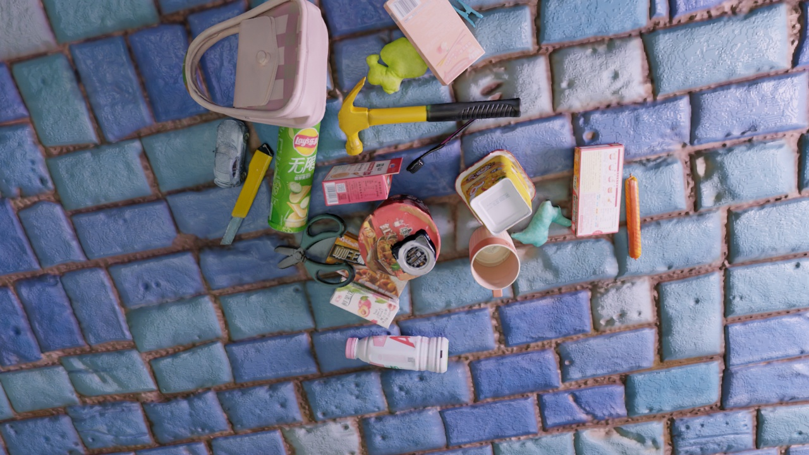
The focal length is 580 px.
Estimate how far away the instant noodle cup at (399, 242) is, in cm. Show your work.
Edge pixels: (400, 194), (400, 280)
Real span ~ 14.9 cm
Span in pixels = 280 - 194 = 86 px
Distance from the camera = focal length * real span / span in pixels = 580 * 14.9 / 86 = 100.5 cm
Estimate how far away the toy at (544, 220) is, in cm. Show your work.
Edge pixels: (559, 206), (523, 244)
Real span ~ 9.2 cm
Span in pixels = sqrt((559 - 523)**2 + (244 - 206)**2) = 52 px
Distance from the camera = focal length * real span / span in pixels = 580 * 9.2 / 52 = 102.6 cm
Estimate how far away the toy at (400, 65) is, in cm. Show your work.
Edge pixels: (368, 82), (417, 51)
Real span ~ 9.4 cm
Span in pixels = sqrt((417 - 368)**2 + (82 - 51)**2) = 58 px
Distance from the camera = focal length * real span / span in pixels = 580 * 9.4 / 58 = 94.0 cm
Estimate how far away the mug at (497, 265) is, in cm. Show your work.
Edge pixels: (494, 235), (494, 297)
Real span ~ 10.9 cm
Span in pixels = 297 - 235 = 62 px
Distance from the camera = focal length * real span / span in pixels = 580 * 10.9 / 62 = 102.0 cm
